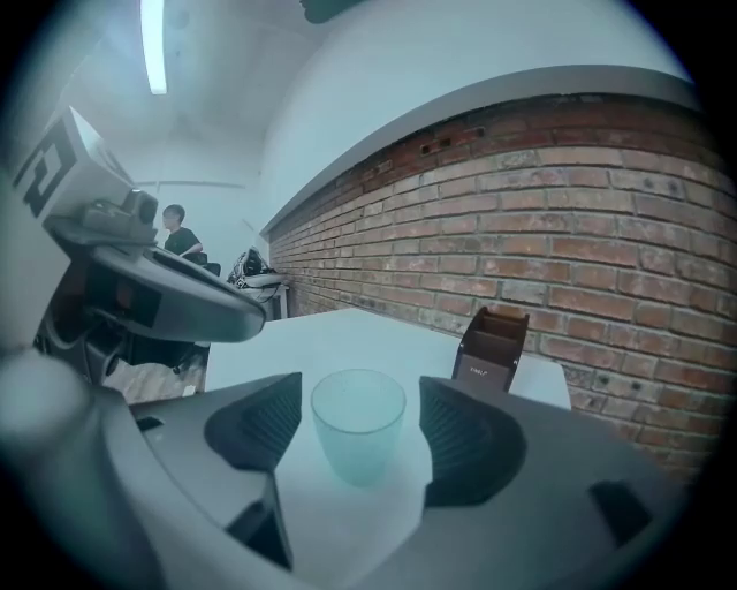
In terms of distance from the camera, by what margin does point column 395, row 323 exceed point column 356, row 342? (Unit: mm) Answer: 156 mm
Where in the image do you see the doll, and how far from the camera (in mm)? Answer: I can't find the doll in this picture.
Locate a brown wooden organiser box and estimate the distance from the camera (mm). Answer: column 489, row 345, 261 mm
